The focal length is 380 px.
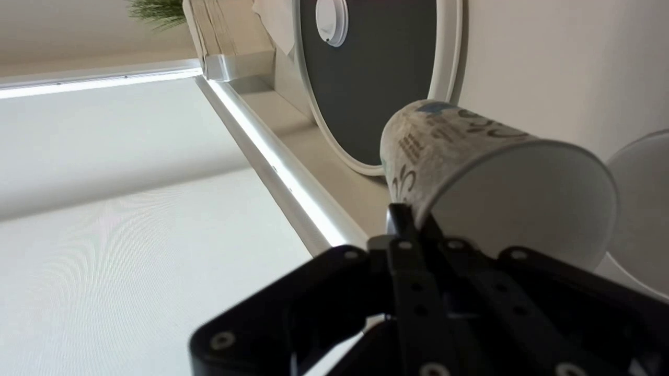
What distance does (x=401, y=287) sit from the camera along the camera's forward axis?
9.8 cm

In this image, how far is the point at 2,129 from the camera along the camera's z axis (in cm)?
104.4

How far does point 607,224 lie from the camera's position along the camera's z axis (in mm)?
160

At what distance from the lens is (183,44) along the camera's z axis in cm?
164.7

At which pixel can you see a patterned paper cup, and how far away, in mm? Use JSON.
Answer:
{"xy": [444, 146], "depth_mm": 159}

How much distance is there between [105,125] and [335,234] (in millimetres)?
828

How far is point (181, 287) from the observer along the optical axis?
609 mm

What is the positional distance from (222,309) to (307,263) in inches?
20.11

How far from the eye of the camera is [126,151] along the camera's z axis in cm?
96.7

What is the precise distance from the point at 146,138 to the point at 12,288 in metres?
0.524

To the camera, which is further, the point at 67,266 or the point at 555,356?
the point at 67,266

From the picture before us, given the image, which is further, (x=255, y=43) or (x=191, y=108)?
(x=191, y=108)

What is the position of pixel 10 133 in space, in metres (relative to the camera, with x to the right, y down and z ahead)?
(-0.872, -0.149, 1.023)

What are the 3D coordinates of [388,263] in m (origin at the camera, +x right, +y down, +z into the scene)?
(0.016, 0.023, 0.120)

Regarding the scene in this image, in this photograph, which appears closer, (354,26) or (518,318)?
(518,318)

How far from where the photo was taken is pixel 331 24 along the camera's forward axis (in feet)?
2.112

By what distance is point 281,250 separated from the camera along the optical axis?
686mm

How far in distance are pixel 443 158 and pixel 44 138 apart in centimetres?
118.6
